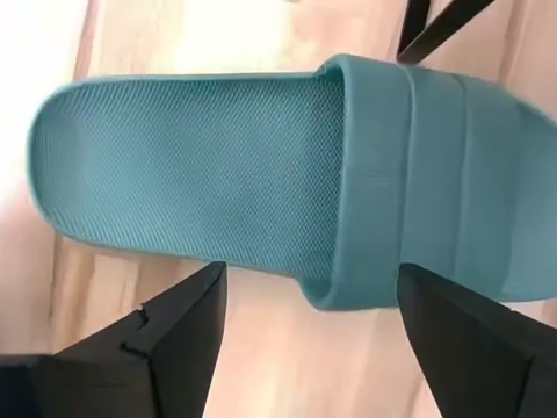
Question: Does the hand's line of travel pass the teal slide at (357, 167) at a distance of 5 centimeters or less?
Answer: Yes.

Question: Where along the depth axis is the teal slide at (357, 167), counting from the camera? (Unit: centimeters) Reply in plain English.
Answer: 13.7 centimeters or so.

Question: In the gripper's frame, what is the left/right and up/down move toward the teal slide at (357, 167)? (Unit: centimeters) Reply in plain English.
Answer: Move the gripper 1.8 centimeters right and 2.4 centimeters up.

